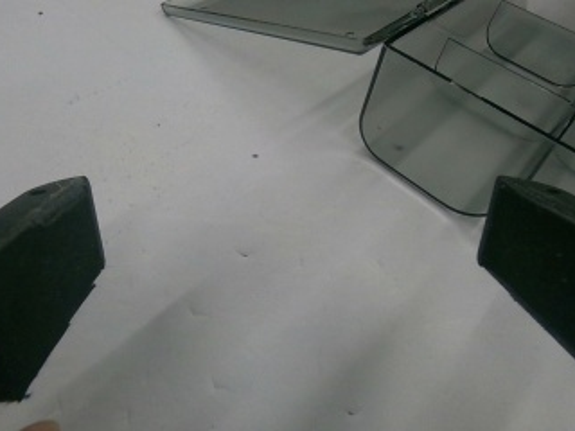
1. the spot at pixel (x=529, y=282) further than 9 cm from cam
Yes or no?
No.
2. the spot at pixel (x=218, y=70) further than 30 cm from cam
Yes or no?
No.
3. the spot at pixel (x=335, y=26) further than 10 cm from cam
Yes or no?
Yes.
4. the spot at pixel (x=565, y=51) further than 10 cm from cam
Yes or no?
Yes.
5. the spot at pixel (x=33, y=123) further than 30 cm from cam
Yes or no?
No.
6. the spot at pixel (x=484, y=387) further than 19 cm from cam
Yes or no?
No.
